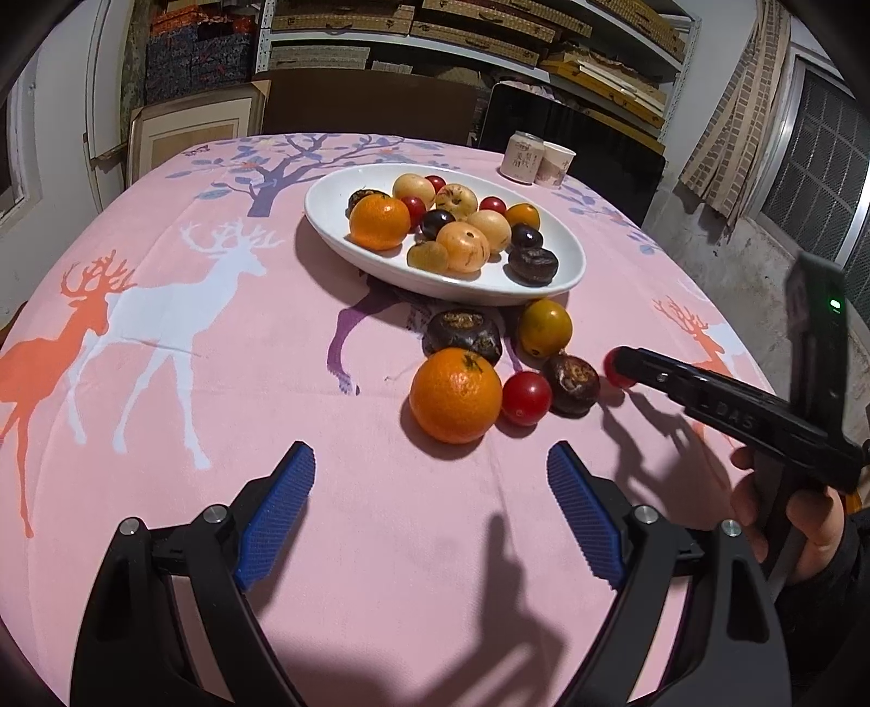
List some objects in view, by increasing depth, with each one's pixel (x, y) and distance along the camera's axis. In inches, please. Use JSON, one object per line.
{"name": "dark brown chestnut", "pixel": [575, 384], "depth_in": 7.3}
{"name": "dark brown chestnut", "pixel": [474, 331], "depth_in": 7.6}
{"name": "yellow-orange small fruit", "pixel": [468, 249], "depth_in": 9.3}
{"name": "dark brown chestnut", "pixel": [533, 266], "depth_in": 10.0}
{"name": "white oval plate", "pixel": [325, 202], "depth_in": 10.6}
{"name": "silver can", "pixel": [523, 156], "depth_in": 19.0}
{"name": "white paper cup", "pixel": [556, 161], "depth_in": 19.7}

